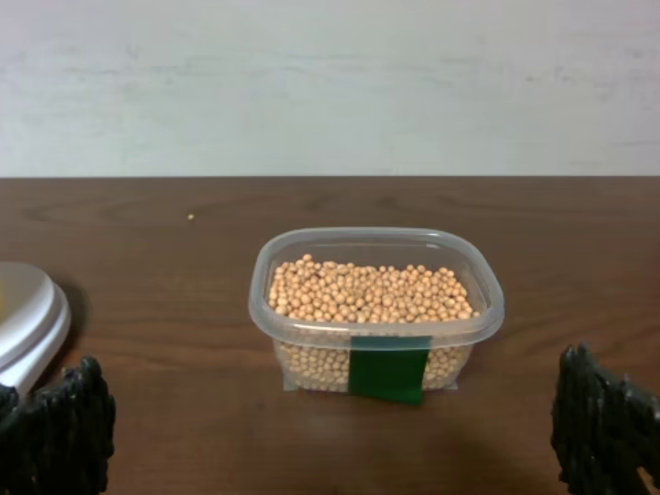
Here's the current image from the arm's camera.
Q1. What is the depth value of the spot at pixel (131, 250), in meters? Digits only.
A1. 0.452

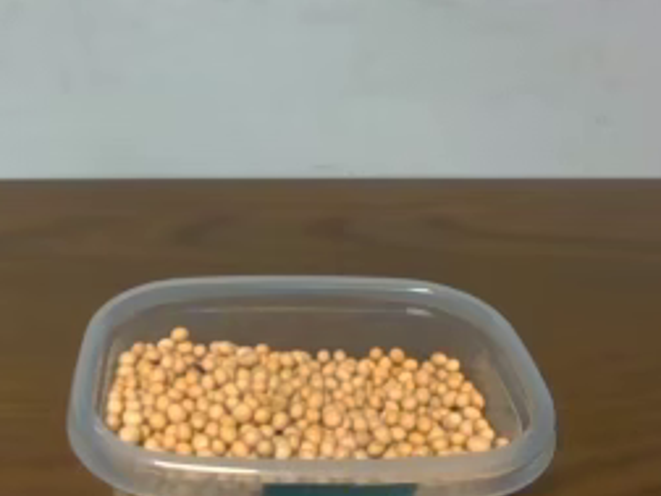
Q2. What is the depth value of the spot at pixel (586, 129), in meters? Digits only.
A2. 0.653

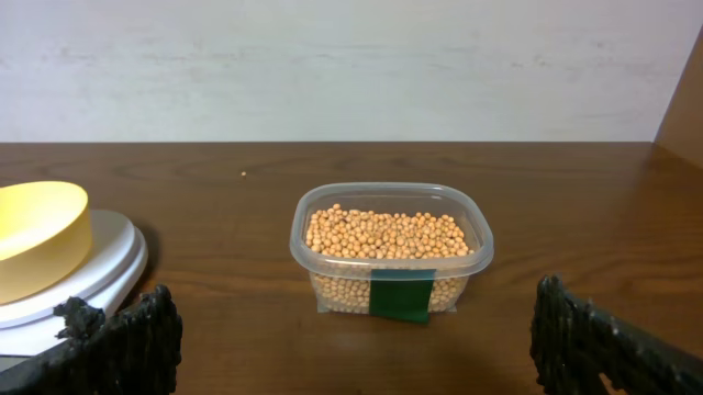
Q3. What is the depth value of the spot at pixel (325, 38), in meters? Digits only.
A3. 0.539

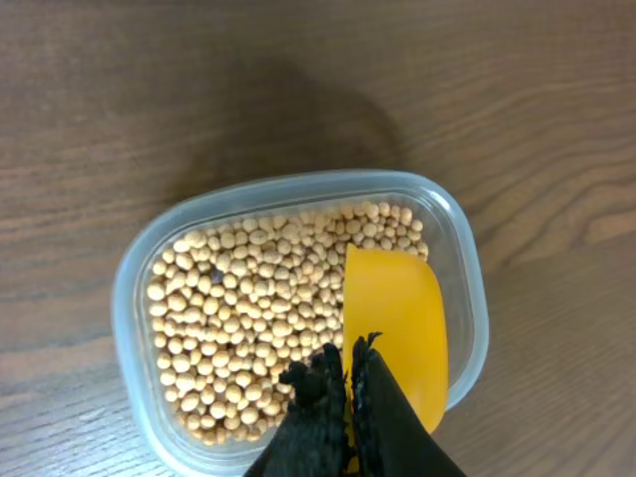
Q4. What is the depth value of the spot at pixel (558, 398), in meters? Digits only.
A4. 0.304

